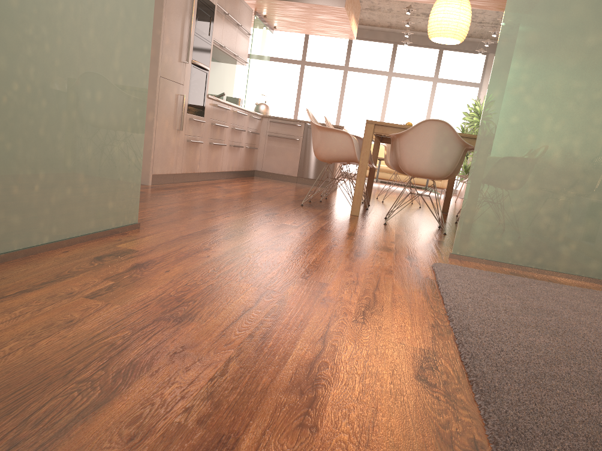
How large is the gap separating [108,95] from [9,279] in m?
0.95

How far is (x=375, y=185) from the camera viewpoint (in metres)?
11.0

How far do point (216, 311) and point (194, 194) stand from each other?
304cm

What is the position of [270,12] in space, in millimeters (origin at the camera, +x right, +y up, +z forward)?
(-503, 3536, 9189)

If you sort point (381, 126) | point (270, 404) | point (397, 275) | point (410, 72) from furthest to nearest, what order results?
point (410, 72) > point (381, 126) > point (397, 275) > point (270, 404)

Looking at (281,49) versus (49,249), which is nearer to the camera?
(49,249)

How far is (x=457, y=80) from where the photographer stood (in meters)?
12.2

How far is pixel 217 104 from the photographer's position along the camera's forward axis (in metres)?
5.83

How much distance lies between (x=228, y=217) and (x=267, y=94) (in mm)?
10070

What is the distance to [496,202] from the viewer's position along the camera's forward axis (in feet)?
10.0

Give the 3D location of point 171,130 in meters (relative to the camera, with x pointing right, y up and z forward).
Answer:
(-1.17, 0.85, 4.87)

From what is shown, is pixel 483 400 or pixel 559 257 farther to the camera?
pixel 559 257

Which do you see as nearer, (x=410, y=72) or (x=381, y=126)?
(x=381, y=126)

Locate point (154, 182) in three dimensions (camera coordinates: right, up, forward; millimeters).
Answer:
(-1290, 378, 4727)

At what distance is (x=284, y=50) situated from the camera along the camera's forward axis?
12.8m

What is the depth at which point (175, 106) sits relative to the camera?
16.0 feet

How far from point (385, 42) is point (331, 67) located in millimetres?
1304

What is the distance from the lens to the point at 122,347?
1.17 metres

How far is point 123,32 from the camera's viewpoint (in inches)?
88.2

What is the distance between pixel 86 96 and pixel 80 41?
0.19 m

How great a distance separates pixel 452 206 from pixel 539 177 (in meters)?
4.98

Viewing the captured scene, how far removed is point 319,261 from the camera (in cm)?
246

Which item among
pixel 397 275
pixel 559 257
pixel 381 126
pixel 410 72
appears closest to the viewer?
pixel 397 275
